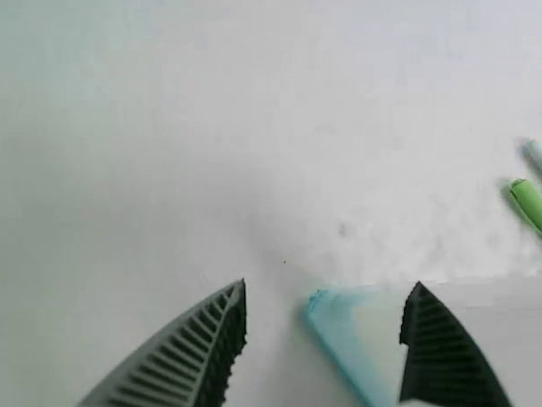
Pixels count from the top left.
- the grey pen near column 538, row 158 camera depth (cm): 26.4
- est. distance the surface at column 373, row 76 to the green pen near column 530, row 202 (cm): 12.7
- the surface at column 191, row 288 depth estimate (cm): 26.7
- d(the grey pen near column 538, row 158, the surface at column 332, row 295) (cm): 15.7
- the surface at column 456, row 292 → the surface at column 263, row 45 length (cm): 20.4
